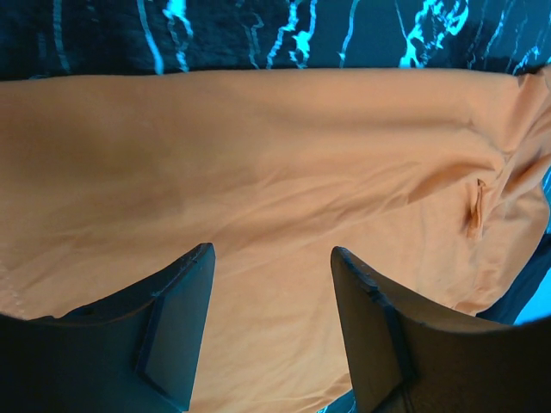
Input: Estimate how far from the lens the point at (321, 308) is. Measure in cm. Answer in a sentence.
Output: From the viewpoint of this photo, the point at (321, 308) is 27.6 centimetres away.
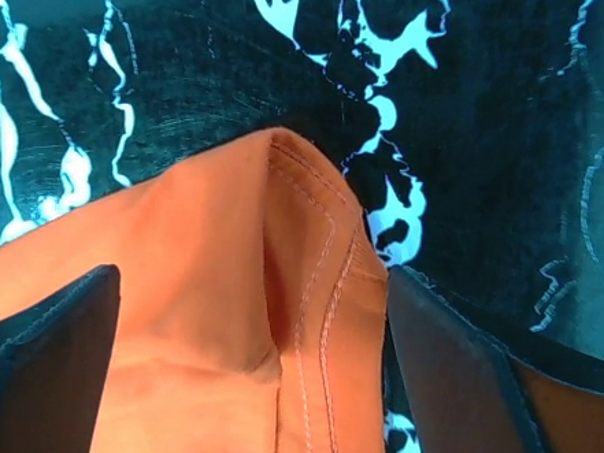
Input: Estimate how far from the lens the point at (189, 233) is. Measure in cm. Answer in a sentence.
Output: From the viewpoint of this photo, the point at (189, 233) is 15.4 centimetres away.
